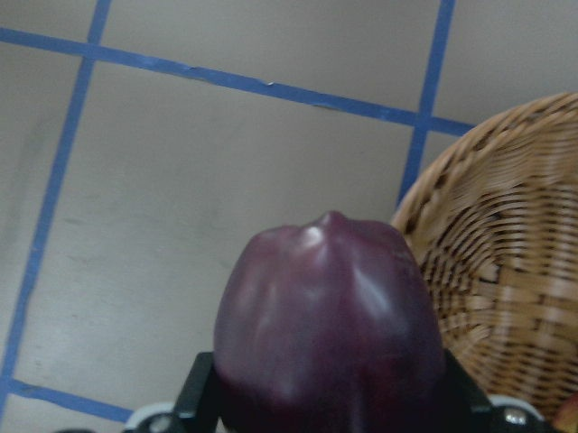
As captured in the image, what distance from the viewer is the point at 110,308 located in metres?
0.28

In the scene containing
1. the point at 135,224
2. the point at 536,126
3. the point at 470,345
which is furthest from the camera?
the point at 135,224

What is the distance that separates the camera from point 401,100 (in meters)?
0.28

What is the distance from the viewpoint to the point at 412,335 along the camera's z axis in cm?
13.3

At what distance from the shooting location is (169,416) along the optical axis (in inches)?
4.31

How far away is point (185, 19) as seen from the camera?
291mm

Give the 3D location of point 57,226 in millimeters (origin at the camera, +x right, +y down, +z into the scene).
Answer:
(-160, 7, 288)

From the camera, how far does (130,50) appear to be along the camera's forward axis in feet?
0.96

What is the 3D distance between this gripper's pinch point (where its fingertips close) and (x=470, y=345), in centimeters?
14.8

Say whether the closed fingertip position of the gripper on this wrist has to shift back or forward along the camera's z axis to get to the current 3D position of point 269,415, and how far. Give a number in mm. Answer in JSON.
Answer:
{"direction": "back", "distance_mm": 25}

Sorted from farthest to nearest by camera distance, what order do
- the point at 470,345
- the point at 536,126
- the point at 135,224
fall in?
the point at 135,224, the point at 470,345, the point at 536,126

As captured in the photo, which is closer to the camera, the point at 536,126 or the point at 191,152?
the point at 536,126

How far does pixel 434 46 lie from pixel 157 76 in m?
0.19

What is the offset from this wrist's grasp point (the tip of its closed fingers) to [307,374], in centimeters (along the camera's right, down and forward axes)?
(-0.7, -0.8, -2.8)

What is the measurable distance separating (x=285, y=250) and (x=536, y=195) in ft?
0.66

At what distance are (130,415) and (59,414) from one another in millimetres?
49

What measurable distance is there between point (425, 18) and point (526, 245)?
0.17 m

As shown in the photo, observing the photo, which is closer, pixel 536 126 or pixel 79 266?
pixel 536 126

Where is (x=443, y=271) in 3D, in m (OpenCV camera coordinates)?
(0.097, 0.035, 0.266)

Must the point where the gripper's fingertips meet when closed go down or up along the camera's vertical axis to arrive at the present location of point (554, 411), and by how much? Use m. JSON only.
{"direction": "down", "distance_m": 0.065}

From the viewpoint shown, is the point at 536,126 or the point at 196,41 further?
the point at 196,41

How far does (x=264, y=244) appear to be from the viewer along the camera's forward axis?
0.15 metres

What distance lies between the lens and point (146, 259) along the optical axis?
0.933ft

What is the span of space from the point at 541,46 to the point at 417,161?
115mm

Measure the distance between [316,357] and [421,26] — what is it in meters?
0.25

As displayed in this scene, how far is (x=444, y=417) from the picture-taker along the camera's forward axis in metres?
0.13

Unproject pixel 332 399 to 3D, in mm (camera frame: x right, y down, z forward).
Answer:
(13, 57, 131)
